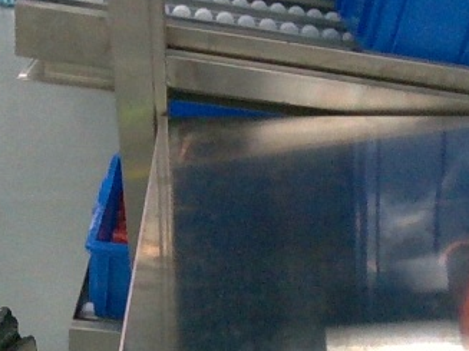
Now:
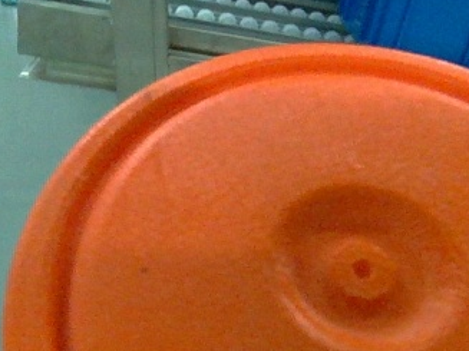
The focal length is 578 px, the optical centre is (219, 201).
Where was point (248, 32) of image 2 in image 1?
[246, 30]
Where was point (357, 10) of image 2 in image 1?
[355, 7]
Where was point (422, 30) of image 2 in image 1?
[420, 26]
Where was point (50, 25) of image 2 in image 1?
[48, 25]
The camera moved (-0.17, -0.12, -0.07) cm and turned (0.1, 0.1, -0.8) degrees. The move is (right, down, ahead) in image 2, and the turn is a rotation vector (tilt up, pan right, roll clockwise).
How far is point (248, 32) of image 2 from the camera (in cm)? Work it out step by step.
Same point in image 1: (246, 30)
Lens distortion: small
With the camera's turn undone = (246, 30) rotated by (-0.1, -0.1, 0.8) degrees = (247, 31)
Parallax in x = 247 − 248 = -1 px, too small to triangulate
Depth ≈ 92.7 cm
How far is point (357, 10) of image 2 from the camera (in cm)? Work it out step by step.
Same point in image 1: (355, 7)
Lens distortion: small
With the camera's turn undone = (355, 7) rotated by (-0.1, -0.1, 0.8) degrees = (357, 10)
Parallax in x = 357 − 357 = 0 px, too small to triangulate
Depth ≈ 91.3 cm
